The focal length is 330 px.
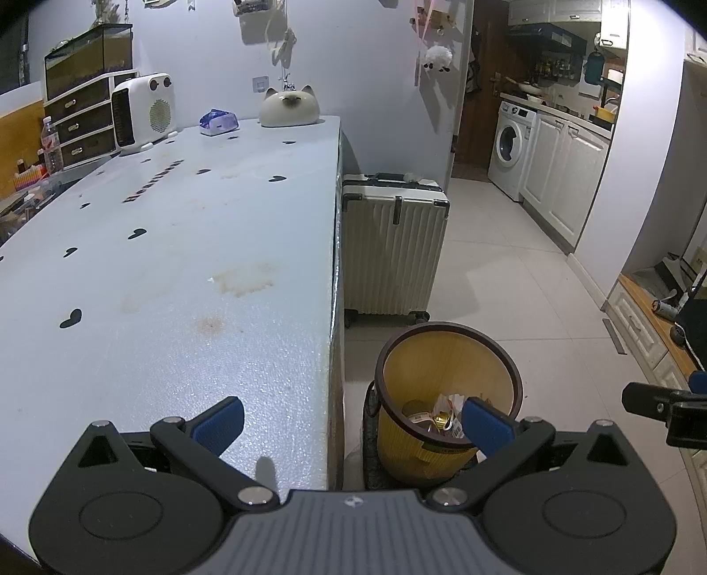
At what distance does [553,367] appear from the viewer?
1164 mm

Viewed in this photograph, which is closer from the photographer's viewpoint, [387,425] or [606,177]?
[387,425]

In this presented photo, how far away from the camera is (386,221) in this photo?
3.241 ft

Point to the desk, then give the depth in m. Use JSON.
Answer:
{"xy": [186, 265], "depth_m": 0.287}

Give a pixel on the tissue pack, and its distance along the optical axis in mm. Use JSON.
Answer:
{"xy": [218, 121], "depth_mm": 737}

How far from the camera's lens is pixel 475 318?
1355 millimetres

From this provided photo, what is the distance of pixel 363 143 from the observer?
1021mm

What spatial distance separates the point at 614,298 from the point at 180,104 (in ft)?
7.07

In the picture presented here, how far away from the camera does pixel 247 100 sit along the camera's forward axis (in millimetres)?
888

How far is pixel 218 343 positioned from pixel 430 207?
888 millimetres

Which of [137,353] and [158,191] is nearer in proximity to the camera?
[137,353]

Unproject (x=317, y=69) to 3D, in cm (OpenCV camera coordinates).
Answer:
(-11.1, -82.0, 83.1)

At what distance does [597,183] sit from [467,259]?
960mm

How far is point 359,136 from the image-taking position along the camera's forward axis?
100.3 cm

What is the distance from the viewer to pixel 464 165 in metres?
2.88

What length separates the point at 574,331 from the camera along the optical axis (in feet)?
4.33

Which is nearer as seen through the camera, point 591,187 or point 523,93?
point 591,187

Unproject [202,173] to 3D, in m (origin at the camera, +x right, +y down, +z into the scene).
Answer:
(-0.266, -0.265, 0.499)

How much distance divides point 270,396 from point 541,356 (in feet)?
4.33
